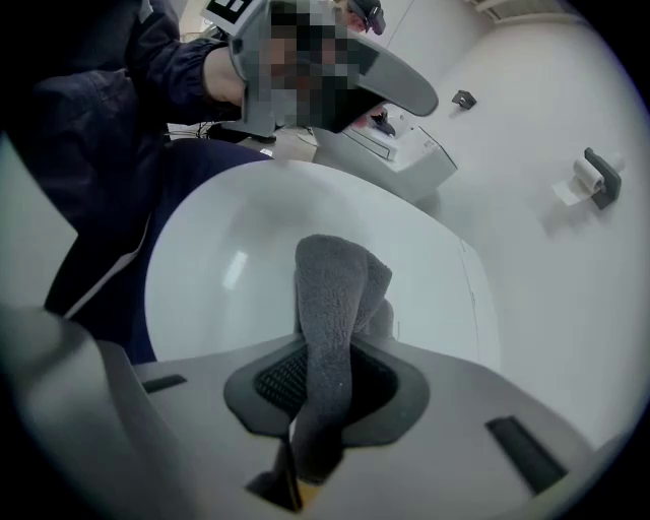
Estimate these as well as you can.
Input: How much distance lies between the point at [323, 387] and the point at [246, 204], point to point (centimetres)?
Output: It's about 16 cm.
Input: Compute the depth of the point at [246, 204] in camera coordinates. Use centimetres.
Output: 14 cm.
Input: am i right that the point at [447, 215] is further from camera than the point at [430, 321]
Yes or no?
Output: yes
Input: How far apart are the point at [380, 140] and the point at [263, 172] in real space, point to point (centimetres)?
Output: Roughly 63 cm in a straight line.
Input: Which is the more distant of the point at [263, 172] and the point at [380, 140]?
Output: The point at [380, 140] is the farther one.
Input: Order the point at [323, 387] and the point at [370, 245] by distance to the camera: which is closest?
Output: I'd say the point at [323, 387].
